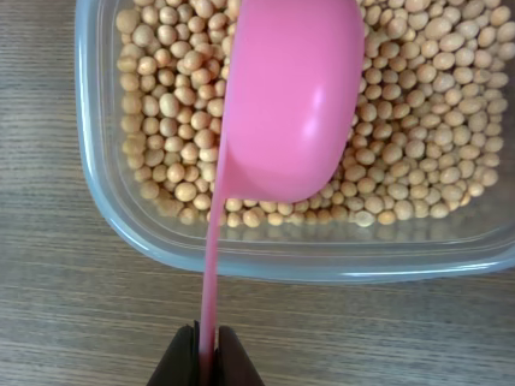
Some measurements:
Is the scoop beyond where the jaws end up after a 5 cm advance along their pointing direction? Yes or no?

No

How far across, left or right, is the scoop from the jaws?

Lining my fingers up with the scoop takes a sideways move of 2.4 cm to the right.

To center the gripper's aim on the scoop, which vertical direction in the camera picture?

Seen from the hand camera, aiming at the scoop calls for a shift up.

